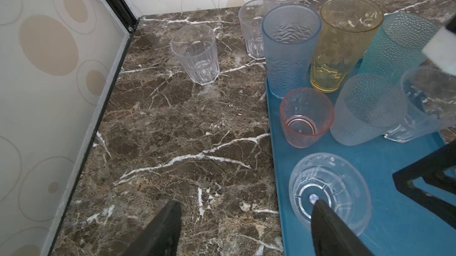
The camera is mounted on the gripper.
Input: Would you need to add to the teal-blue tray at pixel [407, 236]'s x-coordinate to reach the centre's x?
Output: no
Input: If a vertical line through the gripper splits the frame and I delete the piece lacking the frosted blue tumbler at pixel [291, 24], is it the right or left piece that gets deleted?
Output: left
